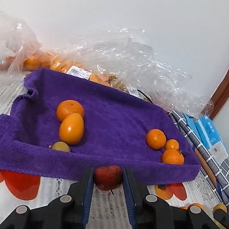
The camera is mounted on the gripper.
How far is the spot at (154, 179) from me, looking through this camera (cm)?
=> around 19.5 cm
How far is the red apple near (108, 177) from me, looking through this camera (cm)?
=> around 10.5 cm
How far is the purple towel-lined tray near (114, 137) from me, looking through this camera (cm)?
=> around 24.7 cm
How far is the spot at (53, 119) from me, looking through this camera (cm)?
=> around 21.1 cm
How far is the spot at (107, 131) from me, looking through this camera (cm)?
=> around 25.2 cm
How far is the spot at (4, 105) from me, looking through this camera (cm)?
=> around 18.5 cm
